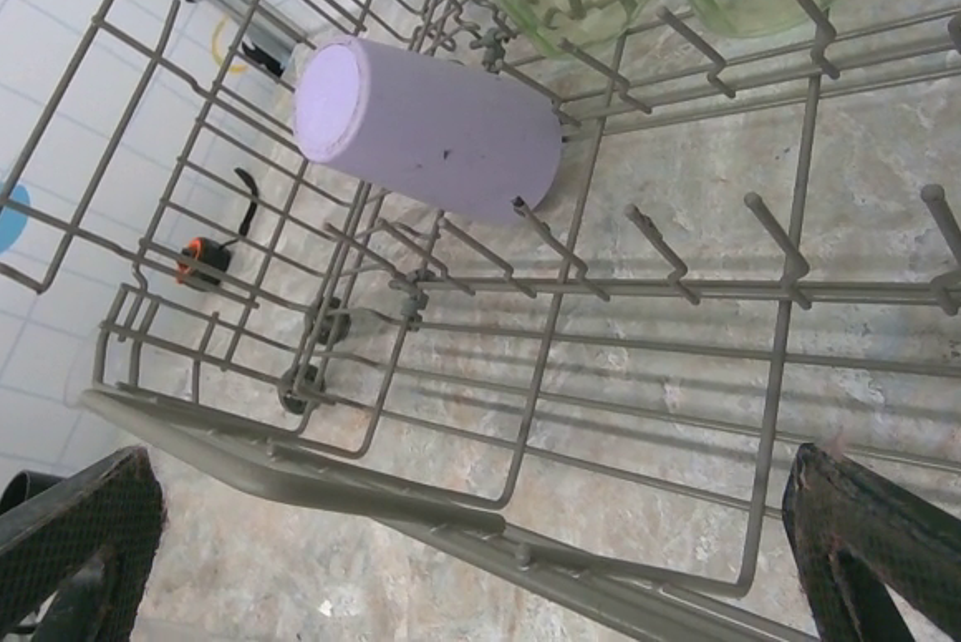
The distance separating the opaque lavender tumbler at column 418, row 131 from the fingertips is 9 in.
